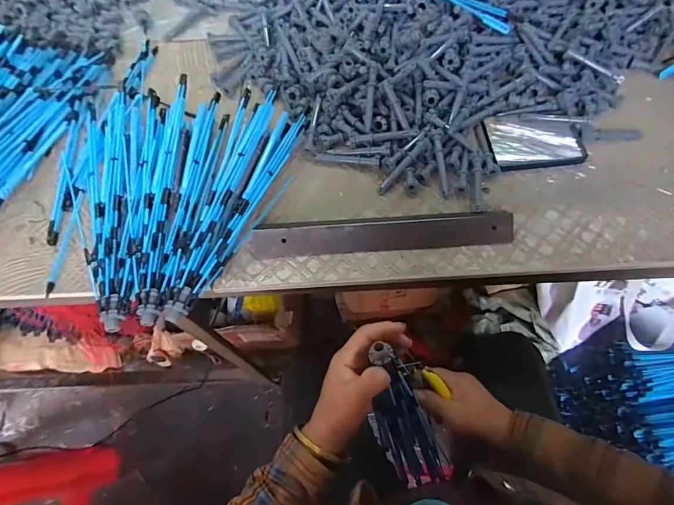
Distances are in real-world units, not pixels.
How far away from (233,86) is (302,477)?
554 millimetres

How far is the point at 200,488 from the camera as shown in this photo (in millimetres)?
1040

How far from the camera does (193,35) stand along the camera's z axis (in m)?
0.718

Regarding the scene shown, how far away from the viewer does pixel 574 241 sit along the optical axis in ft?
1.526

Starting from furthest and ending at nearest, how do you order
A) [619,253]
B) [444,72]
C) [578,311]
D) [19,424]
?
[19,424] > [578,311] > [444,72] > [619,253]

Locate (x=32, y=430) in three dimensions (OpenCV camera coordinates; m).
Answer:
(-0.817, 0.483, 1.150)

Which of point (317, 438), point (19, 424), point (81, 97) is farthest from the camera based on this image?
point (19, 424)

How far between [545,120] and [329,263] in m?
0.381

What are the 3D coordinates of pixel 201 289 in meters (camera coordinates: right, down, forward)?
(-0.148, 0.042, 0.454)

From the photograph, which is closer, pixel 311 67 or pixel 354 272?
pixel 354 272

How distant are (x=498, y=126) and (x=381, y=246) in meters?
0.266

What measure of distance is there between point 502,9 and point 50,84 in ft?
2.250

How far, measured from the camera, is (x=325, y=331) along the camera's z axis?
120.6 centimetres

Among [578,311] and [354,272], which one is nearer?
[354,272]

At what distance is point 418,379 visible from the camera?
0.455m

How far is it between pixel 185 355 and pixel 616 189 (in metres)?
1.120

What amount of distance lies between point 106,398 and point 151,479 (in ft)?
0.876

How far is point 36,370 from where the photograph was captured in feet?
3.637

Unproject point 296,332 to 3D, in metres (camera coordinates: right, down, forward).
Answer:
(-0.117, 0.238, 1.189)

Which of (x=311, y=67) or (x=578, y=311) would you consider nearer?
(x=311, y=67)

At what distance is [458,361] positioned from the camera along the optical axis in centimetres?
97.5

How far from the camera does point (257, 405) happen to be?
115.2cm

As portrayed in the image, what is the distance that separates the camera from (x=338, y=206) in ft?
1.732
